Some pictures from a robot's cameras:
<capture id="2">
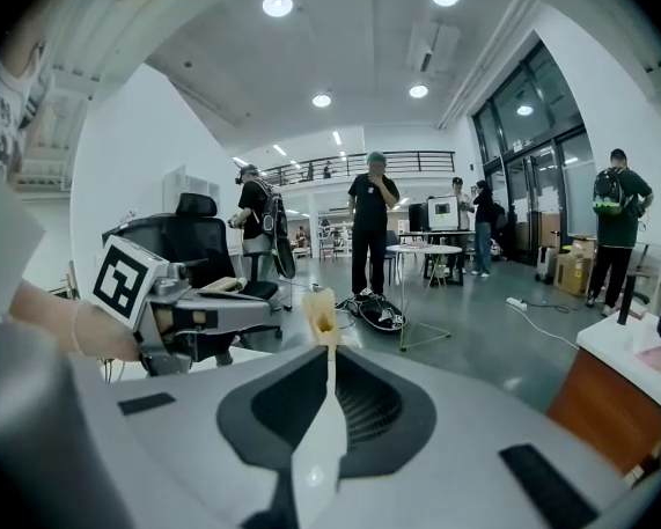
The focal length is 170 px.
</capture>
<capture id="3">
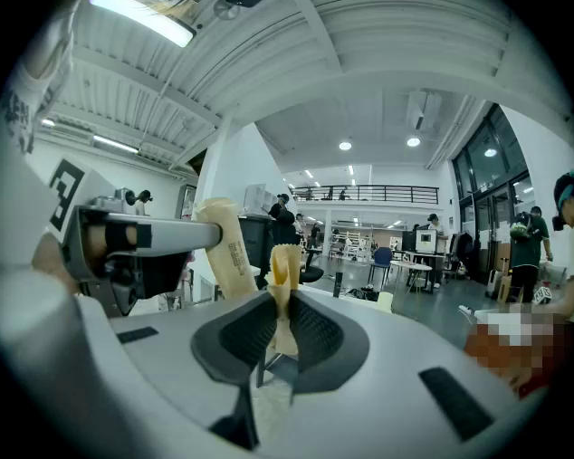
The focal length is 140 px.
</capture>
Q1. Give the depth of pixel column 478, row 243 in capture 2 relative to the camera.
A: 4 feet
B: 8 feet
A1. B

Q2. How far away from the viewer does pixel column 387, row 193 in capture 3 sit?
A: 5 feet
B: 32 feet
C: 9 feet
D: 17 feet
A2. D

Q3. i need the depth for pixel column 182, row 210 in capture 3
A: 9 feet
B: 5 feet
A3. A

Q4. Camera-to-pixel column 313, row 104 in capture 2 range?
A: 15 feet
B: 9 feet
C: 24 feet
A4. A

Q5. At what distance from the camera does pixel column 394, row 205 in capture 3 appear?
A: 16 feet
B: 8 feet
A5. A

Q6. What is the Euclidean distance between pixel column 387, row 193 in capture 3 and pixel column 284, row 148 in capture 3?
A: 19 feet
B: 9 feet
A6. A

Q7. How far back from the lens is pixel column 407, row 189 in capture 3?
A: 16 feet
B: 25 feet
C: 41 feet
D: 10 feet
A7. A

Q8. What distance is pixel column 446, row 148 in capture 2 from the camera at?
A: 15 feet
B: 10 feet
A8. A

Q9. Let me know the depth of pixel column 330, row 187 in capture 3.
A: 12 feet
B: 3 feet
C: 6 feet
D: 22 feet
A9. D

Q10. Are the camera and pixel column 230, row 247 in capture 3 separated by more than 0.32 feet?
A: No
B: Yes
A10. B

